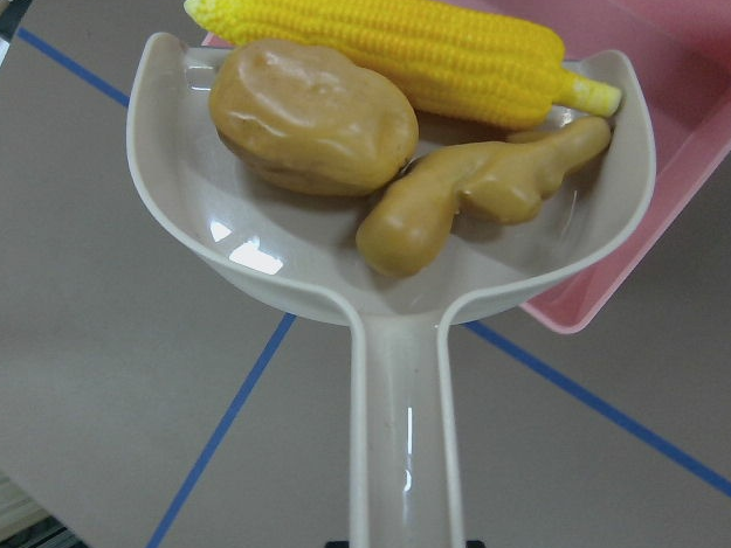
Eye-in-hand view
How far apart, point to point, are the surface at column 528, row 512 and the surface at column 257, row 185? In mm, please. Approximately 376 mm.
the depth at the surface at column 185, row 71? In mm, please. Approximately 240 mm.
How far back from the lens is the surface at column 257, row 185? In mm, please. Approximately 231 mm.
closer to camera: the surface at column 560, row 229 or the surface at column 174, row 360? The surface at column 560, row 229.
